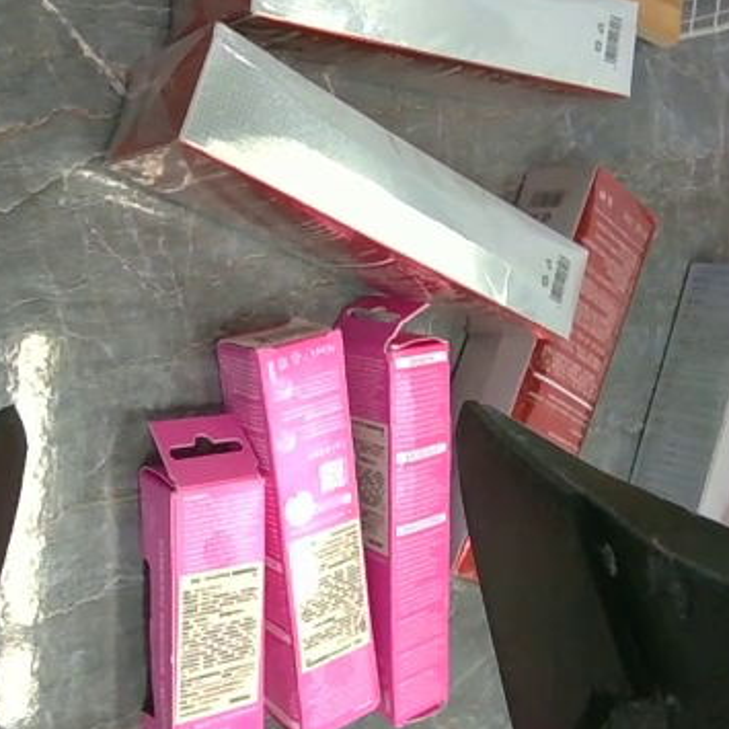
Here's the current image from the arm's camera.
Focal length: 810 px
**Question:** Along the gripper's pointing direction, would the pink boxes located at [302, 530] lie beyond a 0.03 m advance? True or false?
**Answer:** True

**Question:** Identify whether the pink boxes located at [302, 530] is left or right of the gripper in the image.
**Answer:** Right

